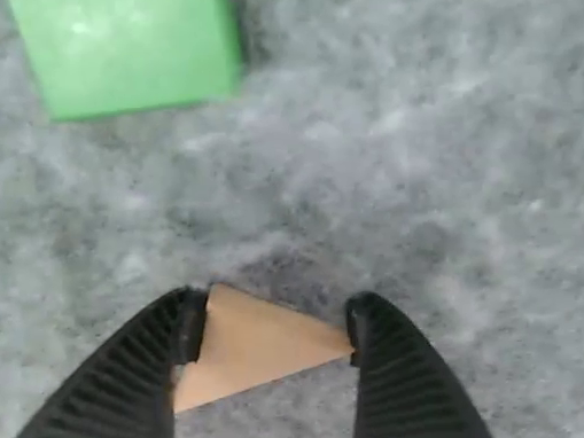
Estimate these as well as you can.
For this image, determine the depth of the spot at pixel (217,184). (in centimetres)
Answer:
10.7 cm
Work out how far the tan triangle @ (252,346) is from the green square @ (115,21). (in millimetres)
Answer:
70 mm
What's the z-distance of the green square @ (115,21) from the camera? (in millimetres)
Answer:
84 mm
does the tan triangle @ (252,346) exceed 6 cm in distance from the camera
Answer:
Yes
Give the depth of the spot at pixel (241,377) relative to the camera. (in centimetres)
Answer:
11.3 cm
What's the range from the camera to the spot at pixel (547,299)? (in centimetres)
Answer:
12.3 cm
